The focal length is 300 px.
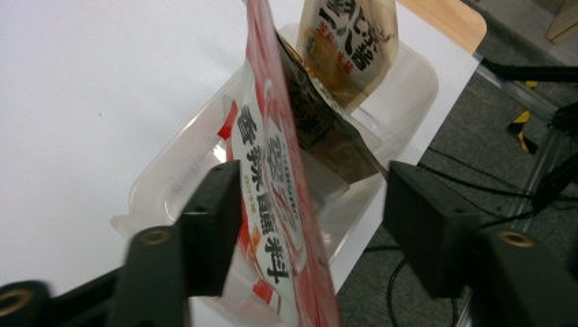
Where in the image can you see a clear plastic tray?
(409,82)

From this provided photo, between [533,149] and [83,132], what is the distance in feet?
4.505

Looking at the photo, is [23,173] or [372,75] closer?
[372,75]

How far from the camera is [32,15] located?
0.977 ft

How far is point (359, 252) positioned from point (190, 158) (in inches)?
7.15

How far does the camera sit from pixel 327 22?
0.222 metres

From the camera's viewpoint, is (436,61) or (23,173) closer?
(23,173)

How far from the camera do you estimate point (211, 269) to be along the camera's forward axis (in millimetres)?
72

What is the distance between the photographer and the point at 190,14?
0.322 metres

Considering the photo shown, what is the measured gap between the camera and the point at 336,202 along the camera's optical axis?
0.276 m

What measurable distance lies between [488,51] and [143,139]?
4.443 ft

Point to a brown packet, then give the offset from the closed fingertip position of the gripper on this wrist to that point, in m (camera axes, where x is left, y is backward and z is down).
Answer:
(352, 41), offset (-0.036, -0.096, -0.092)

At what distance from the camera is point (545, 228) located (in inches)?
40.51

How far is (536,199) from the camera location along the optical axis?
1034mm

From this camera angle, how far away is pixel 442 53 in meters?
0.354

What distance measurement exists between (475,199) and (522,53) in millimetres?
660

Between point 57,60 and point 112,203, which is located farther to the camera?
point 57,60

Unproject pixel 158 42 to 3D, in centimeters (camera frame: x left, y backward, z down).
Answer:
(13.5, -30.8, -12.6)

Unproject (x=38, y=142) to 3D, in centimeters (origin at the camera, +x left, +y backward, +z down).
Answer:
(22.6, -26.6, -1.9)
